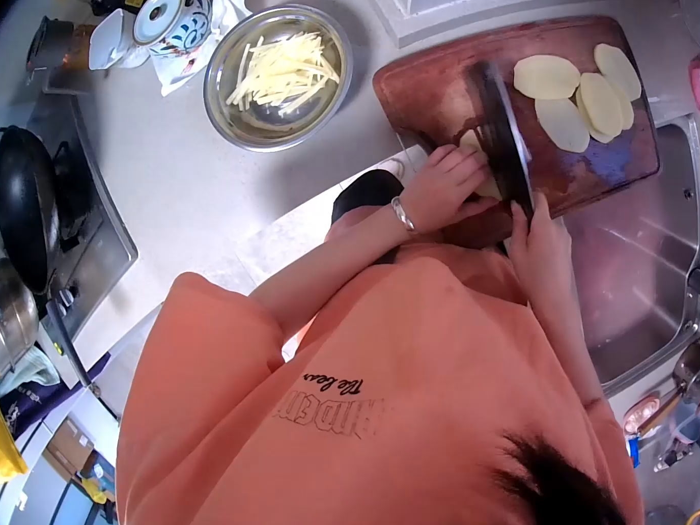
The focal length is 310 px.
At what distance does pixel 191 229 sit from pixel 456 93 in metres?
0.43

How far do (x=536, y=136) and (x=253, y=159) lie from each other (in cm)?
37.6

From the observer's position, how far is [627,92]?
0.26 meters

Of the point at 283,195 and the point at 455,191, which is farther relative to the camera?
the point at 283,195

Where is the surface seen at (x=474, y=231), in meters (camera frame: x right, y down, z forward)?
(0.158, -0.041, 0.376)

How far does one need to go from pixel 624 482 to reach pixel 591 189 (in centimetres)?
37.3

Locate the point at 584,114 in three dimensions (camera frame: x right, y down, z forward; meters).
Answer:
(0.295, -0.205, 0.291)

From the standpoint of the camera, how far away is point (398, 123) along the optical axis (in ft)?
1.13

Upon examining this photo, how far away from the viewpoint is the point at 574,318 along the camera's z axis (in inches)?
10.29

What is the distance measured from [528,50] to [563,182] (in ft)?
0.61

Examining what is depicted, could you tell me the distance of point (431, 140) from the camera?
1.127 feet

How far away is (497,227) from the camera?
0.37 meters

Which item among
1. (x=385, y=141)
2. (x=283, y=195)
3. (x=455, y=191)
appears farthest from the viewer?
(x=283, y=195)

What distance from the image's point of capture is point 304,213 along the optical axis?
4.338ft

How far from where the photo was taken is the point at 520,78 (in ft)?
0.97

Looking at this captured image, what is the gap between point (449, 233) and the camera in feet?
1.24

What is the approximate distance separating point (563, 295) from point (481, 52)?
30.2 cm

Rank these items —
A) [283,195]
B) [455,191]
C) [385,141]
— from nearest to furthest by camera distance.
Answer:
[455,191] → [385,141] → [283,195]

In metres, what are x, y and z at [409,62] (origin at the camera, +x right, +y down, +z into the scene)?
(0.060, -0.239, 0.314)

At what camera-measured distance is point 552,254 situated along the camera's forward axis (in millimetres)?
259

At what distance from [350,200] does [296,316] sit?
320 mm
